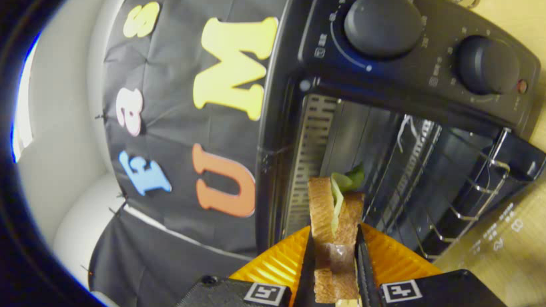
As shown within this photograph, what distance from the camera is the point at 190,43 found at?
1.847ft

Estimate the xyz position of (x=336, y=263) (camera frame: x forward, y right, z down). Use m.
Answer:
(0.108, 0.032, 0.076)

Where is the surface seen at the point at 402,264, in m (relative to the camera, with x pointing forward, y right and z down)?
(0.073, 0.054, 0.061)

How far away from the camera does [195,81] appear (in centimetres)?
60.7

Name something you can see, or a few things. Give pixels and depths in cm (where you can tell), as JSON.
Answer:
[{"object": "wire rack", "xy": [437, 191]}, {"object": "toaster oven", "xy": [397, 97]}, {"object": "sandwich", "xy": [336, 231], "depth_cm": 11.6}]

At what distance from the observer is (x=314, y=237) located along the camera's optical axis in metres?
0.120

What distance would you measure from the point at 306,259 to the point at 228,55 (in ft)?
2.017

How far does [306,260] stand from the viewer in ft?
0.319

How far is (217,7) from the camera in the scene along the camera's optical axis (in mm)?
502

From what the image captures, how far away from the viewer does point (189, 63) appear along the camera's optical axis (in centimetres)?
58.9

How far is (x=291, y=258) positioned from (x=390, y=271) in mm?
50

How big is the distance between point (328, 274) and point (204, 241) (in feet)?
3.023

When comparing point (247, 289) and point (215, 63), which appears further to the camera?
point (215, 63)

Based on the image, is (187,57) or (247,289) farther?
(187,57)

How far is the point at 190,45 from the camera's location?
0.566m

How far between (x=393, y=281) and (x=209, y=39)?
0.709 m

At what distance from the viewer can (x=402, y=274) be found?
0.215 feet
